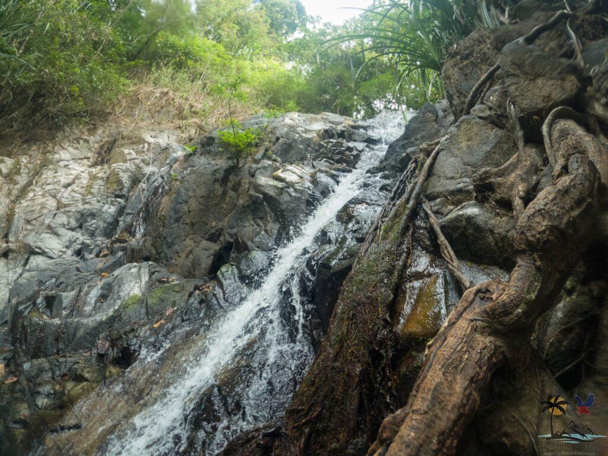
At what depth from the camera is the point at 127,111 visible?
9.89 metres

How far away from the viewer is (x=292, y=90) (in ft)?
42.0

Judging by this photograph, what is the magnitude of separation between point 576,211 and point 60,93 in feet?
34.0

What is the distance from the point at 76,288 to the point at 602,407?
7.15 metres

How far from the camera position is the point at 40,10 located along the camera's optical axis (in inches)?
284

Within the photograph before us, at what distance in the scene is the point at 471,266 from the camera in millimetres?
3139

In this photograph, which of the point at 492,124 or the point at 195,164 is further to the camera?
the point at 195,164

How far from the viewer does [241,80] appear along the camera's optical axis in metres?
11.1

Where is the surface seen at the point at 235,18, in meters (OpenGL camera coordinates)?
(-3.24, 9.91, -15.83)

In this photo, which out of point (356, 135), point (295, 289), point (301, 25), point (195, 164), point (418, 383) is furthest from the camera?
point (301, 25)

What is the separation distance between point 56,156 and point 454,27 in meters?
9.05

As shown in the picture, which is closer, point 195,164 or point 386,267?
point 386,267

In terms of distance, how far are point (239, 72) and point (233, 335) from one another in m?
11.1

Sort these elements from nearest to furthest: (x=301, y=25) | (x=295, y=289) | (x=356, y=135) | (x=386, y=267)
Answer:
(x=386, y=267) → (x=295, y=289) → (x=356, y=135) → (x=301, y=25)

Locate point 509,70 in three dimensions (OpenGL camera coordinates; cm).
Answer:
(222, 170, -362)

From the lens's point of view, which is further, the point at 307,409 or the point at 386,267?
the point at 386,267

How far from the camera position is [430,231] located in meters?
3.54

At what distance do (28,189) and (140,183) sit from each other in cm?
230

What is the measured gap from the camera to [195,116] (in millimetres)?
10508

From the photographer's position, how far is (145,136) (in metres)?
9.31

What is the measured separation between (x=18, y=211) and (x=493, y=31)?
30.2 feet

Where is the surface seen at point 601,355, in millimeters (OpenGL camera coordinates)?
(1720, -736, -1936)

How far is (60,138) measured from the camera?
28.1ft
